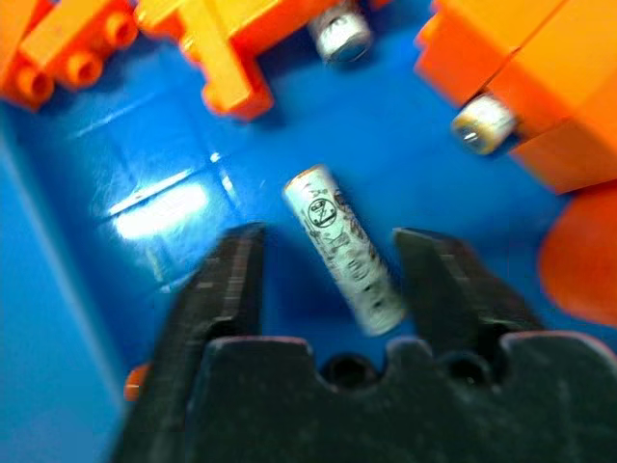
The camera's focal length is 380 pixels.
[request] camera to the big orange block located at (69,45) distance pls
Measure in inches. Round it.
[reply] 4 inches.
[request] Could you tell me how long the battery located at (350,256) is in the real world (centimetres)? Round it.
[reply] 5 centimetres.
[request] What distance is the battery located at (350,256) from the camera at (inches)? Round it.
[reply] 4 inches.
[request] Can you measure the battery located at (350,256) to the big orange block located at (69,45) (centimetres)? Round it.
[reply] 9 centimetres.
